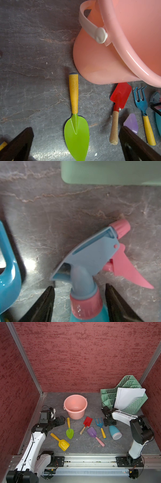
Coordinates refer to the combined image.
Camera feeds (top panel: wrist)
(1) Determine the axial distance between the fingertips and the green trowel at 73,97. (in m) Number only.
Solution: 0.130
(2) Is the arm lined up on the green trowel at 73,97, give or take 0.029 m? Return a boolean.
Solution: false
